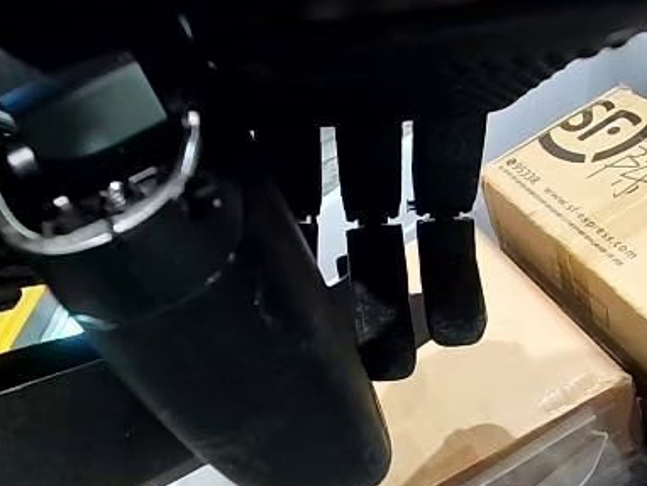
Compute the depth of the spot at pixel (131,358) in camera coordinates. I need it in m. The spot at pixel (131,358) is at a depth of 0.069 meters.
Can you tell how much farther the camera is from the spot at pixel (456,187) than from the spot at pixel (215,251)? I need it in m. The offset in depth of the spot at pixel (456,187) relative to the spot at pixel (215,251) is 0.064 meters.
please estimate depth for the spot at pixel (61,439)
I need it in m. Along the camera's viewing axis, the spot at pixel (61,439) is 0.105 meters out.
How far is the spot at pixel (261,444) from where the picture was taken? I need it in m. In camera coordinates, the spot at pixel (261,444) has a depth of 0.084 meters.
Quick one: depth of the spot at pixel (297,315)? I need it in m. The spot at pixel (297,315) lies at roughly 0.076 meters from the camera.
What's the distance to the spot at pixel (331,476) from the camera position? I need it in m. The camera is separated from the spot at pixel (331,476) by 0.094 meters.
